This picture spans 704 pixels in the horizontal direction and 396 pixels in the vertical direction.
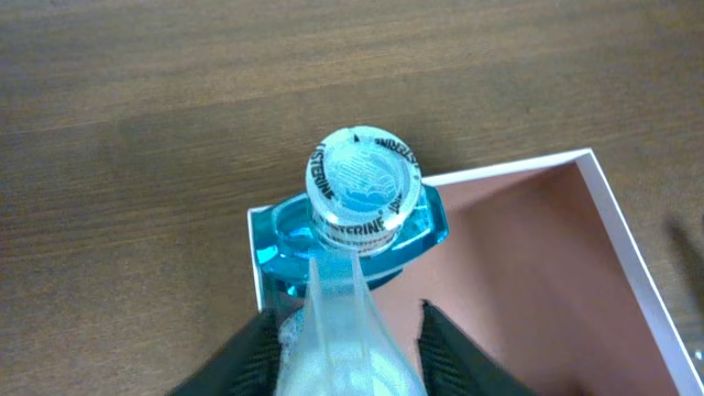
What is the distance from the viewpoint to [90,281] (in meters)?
0.25

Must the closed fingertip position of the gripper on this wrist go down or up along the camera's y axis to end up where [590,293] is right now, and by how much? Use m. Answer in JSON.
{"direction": "down", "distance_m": 0.023}

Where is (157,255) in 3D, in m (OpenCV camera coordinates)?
(-0.142, 0.041, 0.258)

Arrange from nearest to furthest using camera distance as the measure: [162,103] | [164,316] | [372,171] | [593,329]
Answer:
[372,171] → [593,329] → [164,316] → [162,103]

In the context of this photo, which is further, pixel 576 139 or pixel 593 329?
pixel 576 139

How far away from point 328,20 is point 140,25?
0.565ft

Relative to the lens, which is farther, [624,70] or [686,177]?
[624,70]

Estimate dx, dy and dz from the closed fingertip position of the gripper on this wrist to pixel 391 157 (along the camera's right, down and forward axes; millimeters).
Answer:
(11, -45, 1)

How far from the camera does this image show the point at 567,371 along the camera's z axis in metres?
0.24

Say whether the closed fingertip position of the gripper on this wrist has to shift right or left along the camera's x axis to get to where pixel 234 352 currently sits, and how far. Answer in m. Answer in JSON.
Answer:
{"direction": "left", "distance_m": 0.022}

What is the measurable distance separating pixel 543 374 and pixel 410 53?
0.28 m

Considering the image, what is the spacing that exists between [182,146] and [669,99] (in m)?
0.44

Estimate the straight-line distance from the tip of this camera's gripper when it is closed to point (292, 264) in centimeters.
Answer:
4.9

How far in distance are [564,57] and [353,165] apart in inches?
13.52

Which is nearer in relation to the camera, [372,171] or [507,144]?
[372,171]

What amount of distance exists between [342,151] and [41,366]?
271 mm

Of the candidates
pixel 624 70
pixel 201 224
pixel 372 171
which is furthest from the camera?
pixel 624 70

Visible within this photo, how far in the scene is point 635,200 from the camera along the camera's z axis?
296mm

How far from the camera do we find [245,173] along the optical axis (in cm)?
28.3

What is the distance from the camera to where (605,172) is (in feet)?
0.99

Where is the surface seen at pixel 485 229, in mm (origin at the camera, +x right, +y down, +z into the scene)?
(102, 24, 275)

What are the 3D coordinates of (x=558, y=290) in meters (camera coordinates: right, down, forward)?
(0.143, 0.064, 0.247)

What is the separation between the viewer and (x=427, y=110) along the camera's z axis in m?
0.31

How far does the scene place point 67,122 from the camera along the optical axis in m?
0.29

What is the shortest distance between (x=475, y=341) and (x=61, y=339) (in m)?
0.28

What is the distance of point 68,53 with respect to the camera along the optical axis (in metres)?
0.31

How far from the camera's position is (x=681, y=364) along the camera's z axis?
170 millimetres
